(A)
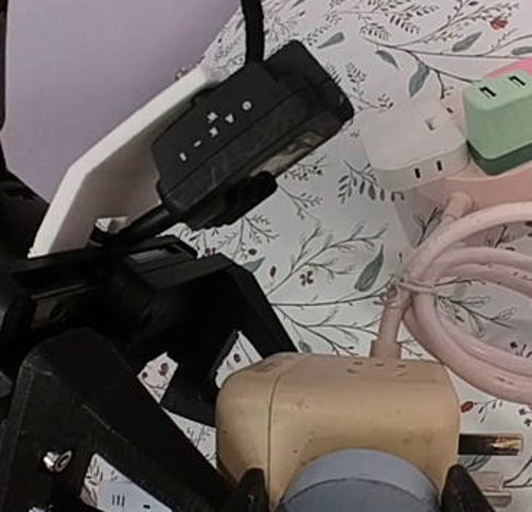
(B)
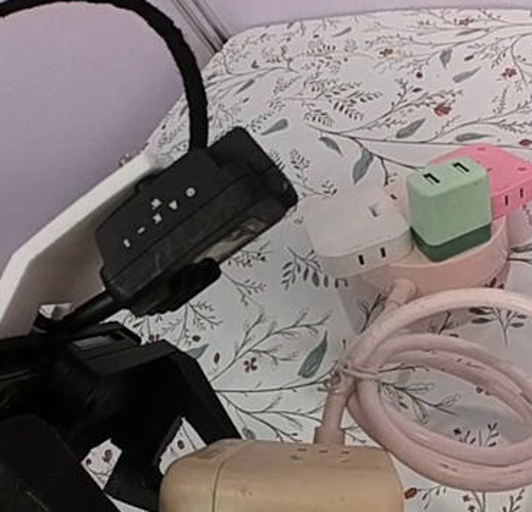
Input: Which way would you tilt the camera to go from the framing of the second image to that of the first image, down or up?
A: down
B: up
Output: A
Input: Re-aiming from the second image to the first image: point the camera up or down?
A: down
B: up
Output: A
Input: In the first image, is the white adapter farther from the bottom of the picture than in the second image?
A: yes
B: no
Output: A
